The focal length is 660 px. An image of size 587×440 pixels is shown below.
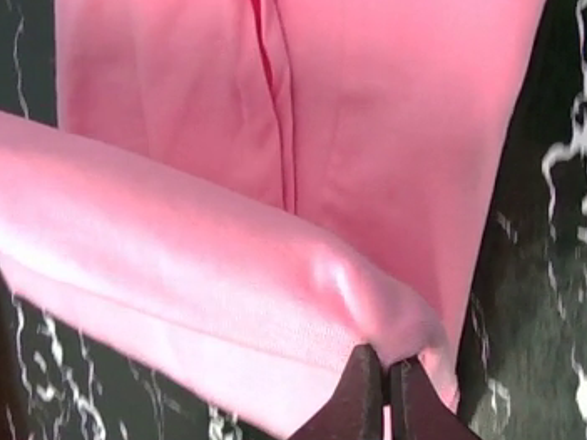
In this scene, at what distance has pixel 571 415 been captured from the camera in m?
0.233

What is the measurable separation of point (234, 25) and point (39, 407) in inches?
10.92

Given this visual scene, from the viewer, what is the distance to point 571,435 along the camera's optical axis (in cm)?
23.5

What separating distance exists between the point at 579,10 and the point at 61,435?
37.2 cm

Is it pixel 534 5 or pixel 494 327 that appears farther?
pixel 494 327

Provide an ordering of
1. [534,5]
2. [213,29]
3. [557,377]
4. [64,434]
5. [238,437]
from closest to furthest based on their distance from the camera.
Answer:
1. [534,5]
2. [557,377]
3. [213,29]
4. [238,437]
5. [64,434]

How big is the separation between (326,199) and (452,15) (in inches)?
3.26

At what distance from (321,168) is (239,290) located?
89 millimetres

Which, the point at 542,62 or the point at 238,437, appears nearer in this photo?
the point at 542,62

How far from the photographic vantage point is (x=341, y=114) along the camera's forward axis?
0.827ft

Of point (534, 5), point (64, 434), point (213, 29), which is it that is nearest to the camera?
point (534, 5)

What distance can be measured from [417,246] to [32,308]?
9.91 inches

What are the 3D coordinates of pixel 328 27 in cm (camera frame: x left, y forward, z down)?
(-1.4, 24.9, -7.1)

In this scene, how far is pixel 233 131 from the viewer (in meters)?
0.279

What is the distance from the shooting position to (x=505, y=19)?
0.701 ft

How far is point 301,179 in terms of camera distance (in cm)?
26.5

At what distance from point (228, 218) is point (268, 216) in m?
0.012

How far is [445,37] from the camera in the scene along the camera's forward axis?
0.225 meters

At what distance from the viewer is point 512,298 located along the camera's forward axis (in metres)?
0.237

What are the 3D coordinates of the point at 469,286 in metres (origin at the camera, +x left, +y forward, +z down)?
(-0.067, 0.243, 0.025)

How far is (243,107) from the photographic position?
0.275 meters

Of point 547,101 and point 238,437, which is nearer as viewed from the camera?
point 547,101

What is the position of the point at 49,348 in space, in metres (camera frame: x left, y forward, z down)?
(0.141, 0.400, 0.076)
